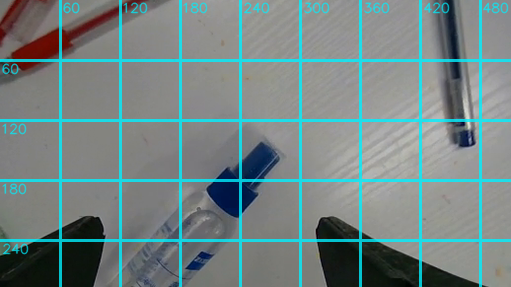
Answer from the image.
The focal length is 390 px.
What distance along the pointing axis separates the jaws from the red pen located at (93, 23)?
About 100 mm
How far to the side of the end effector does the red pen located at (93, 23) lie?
59 mm to the left
